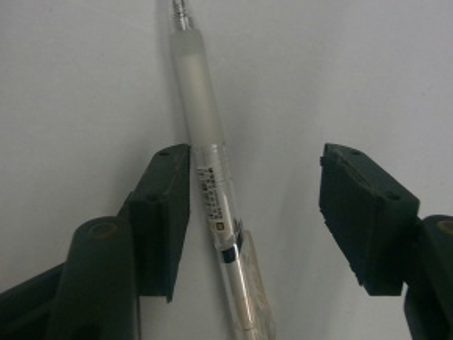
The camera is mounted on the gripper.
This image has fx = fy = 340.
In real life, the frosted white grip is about 4 cm long.
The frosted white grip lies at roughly 12 cm from the camera.
